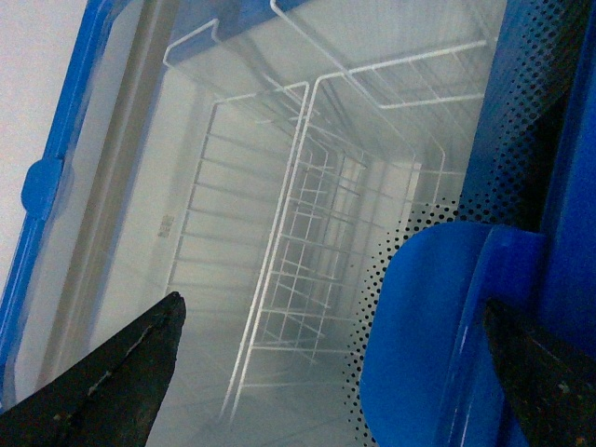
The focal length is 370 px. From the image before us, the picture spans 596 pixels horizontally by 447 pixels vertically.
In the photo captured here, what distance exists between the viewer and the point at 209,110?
22.31 inches

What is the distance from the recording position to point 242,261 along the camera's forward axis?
64.1 cm

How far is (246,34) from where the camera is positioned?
367 mm

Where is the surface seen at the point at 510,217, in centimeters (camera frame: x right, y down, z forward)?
(6.9, -0.4, 11.9)

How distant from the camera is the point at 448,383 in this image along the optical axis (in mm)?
99

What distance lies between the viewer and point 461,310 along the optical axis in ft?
0.35

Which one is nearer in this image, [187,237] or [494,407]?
[494,407]

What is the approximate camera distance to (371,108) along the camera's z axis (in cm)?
41.8

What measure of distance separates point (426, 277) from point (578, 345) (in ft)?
0.14

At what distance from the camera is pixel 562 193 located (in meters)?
0.10

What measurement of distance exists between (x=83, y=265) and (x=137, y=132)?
10.3 centimetres

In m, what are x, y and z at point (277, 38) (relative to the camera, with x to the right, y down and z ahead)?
(-0.019, -0.181, 0.351)

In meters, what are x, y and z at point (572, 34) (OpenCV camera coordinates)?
(0.090, -0.063, 0.120)

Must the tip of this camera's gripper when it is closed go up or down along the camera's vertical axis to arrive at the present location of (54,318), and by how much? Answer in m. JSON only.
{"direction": "down", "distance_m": 0.045}

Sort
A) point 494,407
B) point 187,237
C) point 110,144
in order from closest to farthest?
point 494,407 → point 110,144 → point 187,237

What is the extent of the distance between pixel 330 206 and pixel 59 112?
410mm

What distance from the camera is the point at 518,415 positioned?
8.4 centimetres

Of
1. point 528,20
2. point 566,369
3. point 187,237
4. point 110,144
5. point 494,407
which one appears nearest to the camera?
point 566,369

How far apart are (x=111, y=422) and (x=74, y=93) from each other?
0.53 meters

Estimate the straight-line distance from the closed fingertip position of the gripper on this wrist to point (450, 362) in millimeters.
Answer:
37

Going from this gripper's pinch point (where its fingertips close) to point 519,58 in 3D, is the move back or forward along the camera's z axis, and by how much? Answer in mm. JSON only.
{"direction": "forward", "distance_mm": 34}

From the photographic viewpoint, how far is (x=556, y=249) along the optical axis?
9.7 cm

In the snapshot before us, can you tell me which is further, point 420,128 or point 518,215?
point 420,128

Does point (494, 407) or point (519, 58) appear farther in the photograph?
point (519, 58)

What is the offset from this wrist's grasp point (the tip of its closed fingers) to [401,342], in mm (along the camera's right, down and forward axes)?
(24, 15, 16)

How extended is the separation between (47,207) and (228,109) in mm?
286

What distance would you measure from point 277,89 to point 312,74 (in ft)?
0.24
